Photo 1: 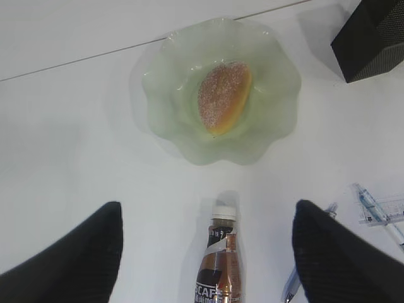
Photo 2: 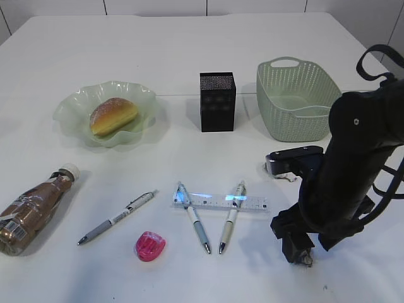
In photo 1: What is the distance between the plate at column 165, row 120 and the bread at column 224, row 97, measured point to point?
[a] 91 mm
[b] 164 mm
[a] 91 mm
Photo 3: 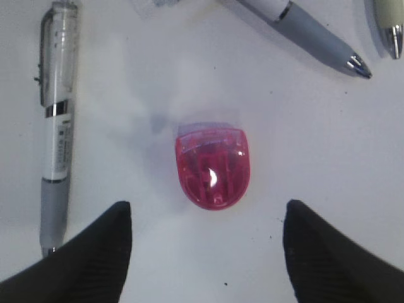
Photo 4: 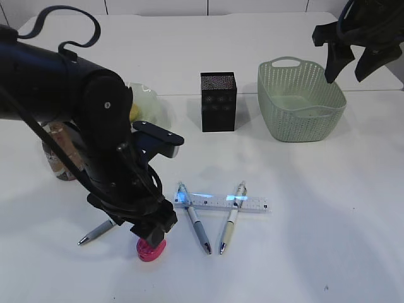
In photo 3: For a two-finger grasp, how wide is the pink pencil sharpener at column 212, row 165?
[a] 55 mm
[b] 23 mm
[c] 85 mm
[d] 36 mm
[d] 36 mm
